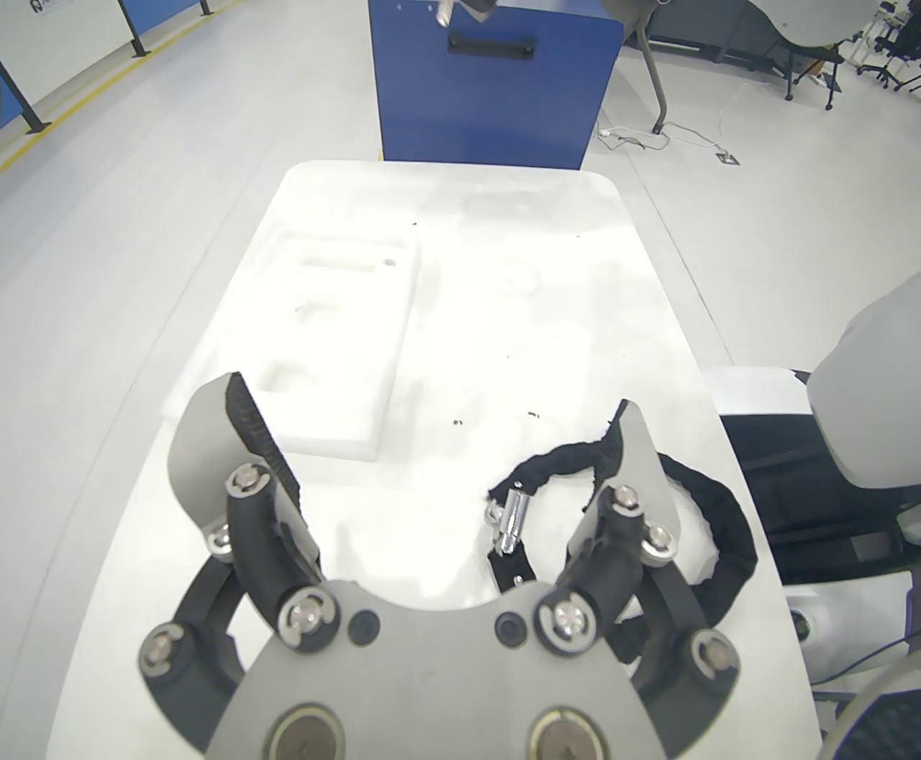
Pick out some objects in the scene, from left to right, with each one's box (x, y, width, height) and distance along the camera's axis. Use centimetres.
- white foam tray: [163, 196, 256, 265], 38.2 cm
- blue cabinet: [369, 0, 254, 169], 56.2 cm

